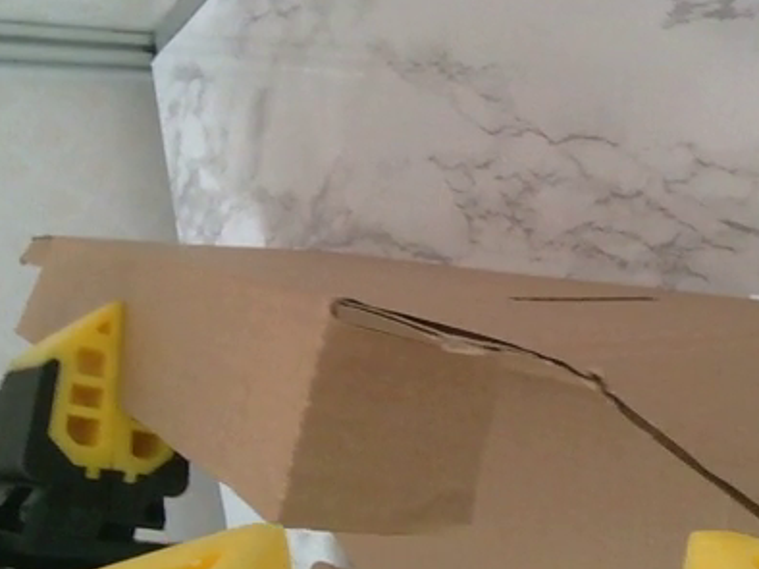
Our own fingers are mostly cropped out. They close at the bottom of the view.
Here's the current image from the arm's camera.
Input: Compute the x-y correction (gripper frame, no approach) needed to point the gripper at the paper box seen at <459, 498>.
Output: 7 mm left, then 49 mm down.
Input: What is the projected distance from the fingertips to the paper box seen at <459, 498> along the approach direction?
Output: 68 mm forward.
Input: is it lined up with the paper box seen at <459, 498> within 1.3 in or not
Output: no
